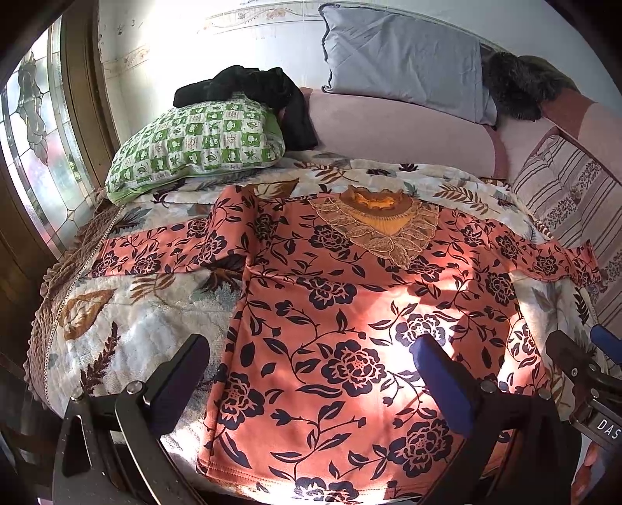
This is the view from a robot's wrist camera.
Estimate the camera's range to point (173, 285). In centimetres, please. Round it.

34 centimetres

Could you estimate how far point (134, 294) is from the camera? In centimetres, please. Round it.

32 centimetres

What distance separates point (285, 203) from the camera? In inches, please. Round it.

18 inches

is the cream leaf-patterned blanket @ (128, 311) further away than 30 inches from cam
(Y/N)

N

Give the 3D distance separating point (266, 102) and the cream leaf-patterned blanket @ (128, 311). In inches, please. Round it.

25 inches

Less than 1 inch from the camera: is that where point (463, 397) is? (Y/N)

N

